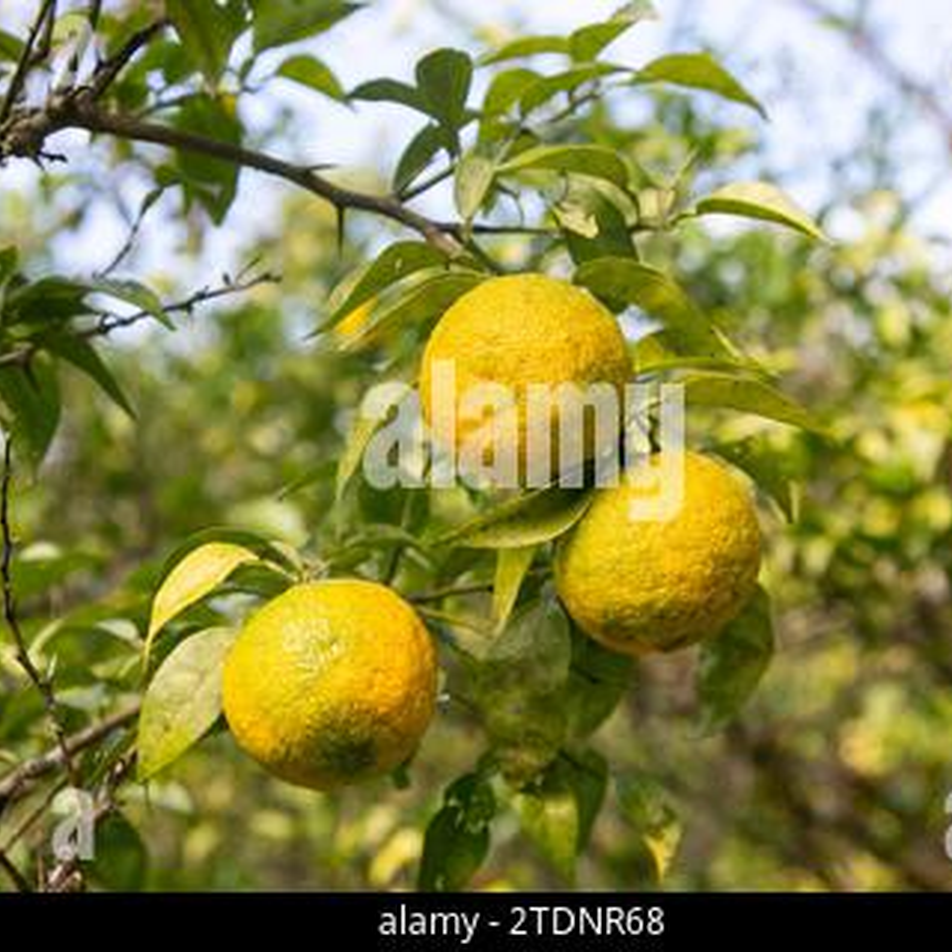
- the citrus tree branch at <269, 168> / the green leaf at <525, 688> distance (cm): 19.7
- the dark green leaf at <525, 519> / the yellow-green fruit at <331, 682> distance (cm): 7.9
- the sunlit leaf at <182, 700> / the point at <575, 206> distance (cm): 21.0
